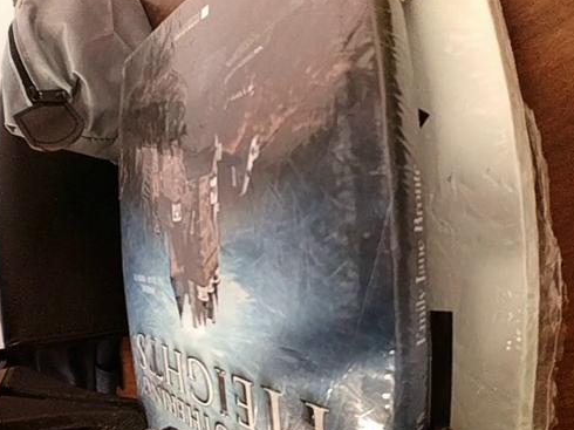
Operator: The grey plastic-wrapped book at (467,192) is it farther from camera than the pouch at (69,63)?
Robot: Nope
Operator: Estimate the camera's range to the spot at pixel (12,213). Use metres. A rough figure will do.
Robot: Around 0.21 metres
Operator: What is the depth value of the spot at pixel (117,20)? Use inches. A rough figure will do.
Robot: Around 9 inches
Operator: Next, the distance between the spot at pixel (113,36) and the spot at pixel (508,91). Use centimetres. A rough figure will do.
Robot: Around 24 centimetres
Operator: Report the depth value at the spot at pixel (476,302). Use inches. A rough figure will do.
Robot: Around 3 inches
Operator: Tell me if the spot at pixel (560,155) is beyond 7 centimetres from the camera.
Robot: Yep
